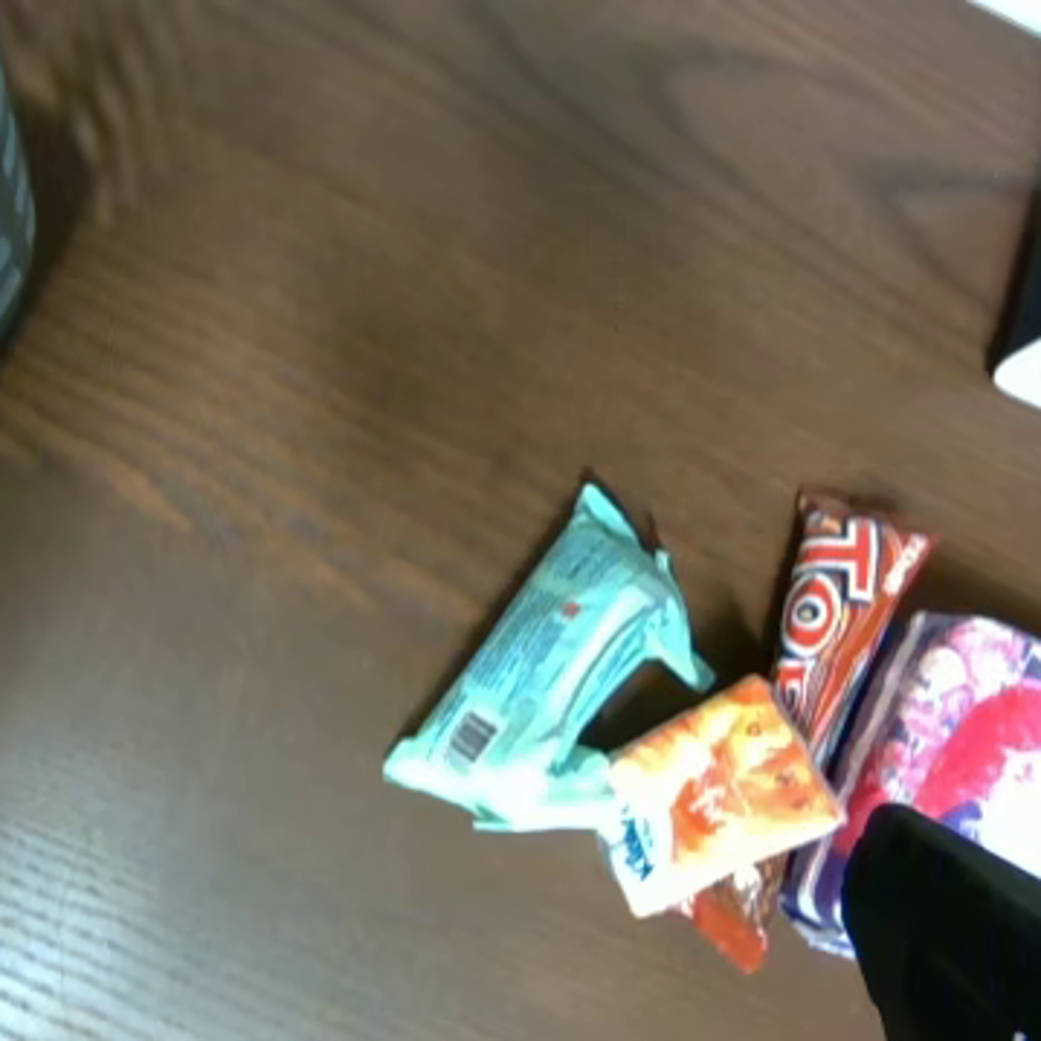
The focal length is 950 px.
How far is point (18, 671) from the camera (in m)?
0.33
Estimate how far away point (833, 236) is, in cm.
39.2
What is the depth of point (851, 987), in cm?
35.8
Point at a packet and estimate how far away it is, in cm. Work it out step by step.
Position in the image: (717, 781)
Endpoints: (607, 846), (804, 747)
Size in pixels = √((804 − 607)² + (846 − 747)²) = 220 px
Real size ≈ 7.2 cm
Distance = focal length × real size / size in pixels = 950 × 7.2 / 220 = 31.1 cm
